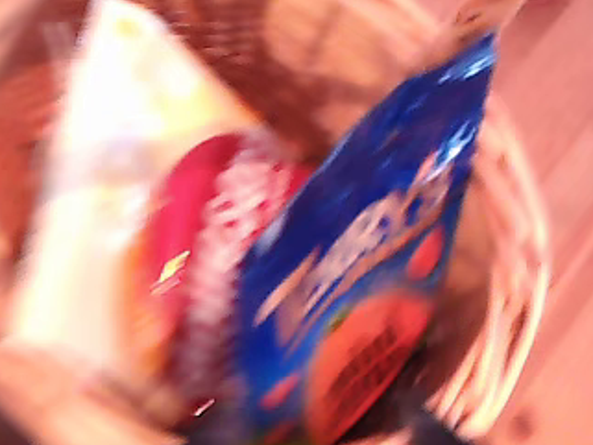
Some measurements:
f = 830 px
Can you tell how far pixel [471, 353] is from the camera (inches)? Approximately 9.9 inches
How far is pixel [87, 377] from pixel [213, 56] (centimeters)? Approximately 15.3 centimeters
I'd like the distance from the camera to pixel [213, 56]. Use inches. Approximately 13.3 inches
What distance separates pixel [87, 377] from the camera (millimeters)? Approximately 236 millimeters
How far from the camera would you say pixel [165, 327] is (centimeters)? Approximately 25.0 centimeters
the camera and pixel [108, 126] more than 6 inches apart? Yes
